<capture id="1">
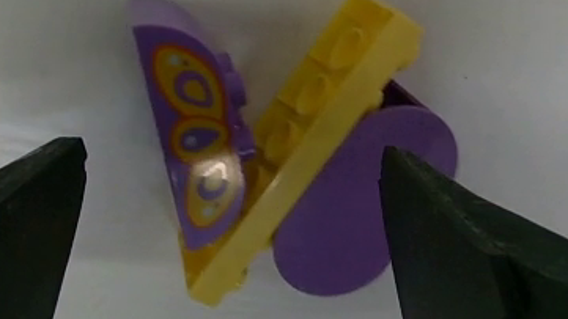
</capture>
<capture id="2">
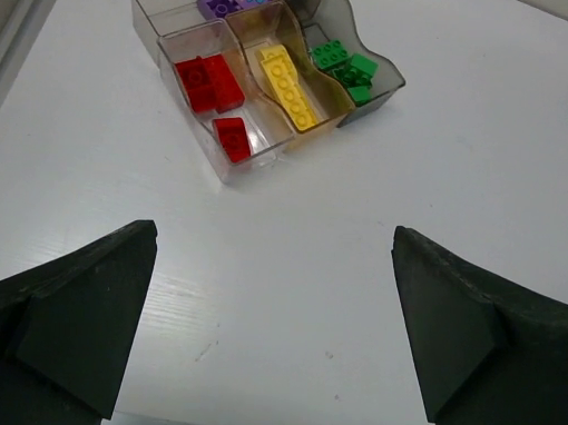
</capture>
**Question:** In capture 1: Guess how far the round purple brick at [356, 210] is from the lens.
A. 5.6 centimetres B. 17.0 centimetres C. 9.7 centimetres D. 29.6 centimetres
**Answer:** B. 17.0 centimetres

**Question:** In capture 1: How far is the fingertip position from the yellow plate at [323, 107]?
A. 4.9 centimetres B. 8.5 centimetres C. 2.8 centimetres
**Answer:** C. 2.8 centimetres

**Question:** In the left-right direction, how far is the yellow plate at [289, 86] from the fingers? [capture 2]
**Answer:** Right by 0.4 centimetres.

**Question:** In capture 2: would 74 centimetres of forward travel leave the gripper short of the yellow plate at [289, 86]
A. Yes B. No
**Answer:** B. No

